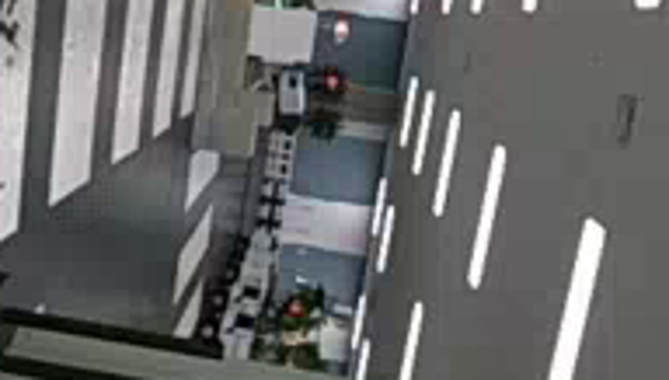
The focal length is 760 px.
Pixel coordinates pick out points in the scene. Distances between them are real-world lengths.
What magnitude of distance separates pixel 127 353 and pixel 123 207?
59.65 inches

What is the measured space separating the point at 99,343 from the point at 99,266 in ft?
3.560

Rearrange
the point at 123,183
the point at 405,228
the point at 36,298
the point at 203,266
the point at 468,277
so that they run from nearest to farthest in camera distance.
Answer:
the point at 36,298
the point at 123,183
the point at 468,277
the point at 203,266
the point at 405,228

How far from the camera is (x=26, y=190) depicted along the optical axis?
2904 millimetres

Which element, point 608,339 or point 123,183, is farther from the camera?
point 123,183

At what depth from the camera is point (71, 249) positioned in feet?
11.976

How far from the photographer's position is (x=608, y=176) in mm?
4313

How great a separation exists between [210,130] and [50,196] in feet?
11.800

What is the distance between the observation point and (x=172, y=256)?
6.709 m

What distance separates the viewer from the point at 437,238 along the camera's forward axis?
8.802m

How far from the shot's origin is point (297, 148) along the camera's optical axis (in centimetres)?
1402.2

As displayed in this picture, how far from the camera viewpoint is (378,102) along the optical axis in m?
13.805

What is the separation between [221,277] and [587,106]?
684.9cm

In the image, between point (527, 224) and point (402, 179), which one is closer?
point (527, 224)

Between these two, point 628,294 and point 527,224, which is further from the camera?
point 527,224

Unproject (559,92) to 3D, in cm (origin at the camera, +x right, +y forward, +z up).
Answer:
(150.3, 533.1, 67.3)

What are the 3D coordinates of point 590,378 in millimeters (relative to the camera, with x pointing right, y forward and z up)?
(1294, 4130, -962)

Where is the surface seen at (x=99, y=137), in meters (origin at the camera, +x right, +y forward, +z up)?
(-1.211, 3.759, 0.268)

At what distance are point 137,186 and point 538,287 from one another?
8.850 feet

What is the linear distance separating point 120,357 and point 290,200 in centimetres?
1099.8

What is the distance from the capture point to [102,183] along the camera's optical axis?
13.181 feet

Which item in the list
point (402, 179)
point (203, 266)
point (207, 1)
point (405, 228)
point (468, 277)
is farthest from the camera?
point (402, 179)

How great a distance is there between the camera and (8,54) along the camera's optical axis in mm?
2502
